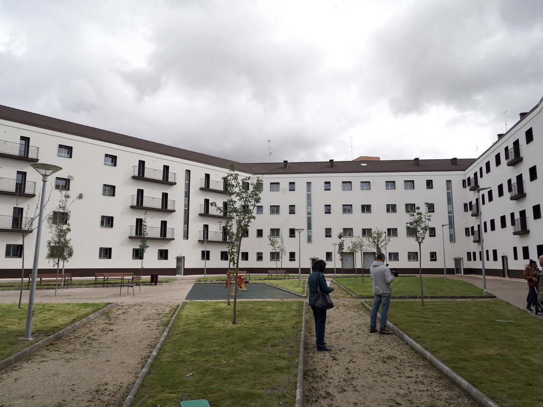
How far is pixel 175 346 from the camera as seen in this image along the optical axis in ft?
28.3

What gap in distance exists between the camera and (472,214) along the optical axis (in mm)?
48431

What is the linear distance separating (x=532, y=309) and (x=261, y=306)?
950 centimetres

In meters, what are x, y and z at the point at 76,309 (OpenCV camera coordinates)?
(-6.95, 3.75, 13.60)

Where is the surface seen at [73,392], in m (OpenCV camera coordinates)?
(-3.22, 3.07, 6.22)

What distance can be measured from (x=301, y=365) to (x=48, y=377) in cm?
461

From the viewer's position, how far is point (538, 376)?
646cm

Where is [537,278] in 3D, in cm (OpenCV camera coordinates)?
(834, 236, 1234)

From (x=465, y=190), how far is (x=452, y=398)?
50.4 metres

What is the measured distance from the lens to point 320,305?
8377mm

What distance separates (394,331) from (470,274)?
44.1 m

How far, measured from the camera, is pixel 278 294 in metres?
19.6

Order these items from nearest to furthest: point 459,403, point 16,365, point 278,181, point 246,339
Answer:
point 459,403 < point 16,365 < point 246,339 < point 278,181

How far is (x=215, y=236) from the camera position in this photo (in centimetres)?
4879

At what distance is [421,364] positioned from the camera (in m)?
7.65

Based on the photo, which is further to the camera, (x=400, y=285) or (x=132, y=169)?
(x=132, y=169)

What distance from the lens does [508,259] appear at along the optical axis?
122 ft

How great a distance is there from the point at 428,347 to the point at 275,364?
3434 millimetres

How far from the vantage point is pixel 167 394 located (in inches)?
232

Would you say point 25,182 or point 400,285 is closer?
point 400,285

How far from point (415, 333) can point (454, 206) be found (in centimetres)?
4558

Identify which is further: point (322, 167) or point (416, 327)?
point (322, 167)

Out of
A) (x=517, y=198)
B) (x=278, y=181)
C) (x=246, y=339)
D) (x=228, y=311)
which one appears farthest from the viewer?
(x=278, y=181)
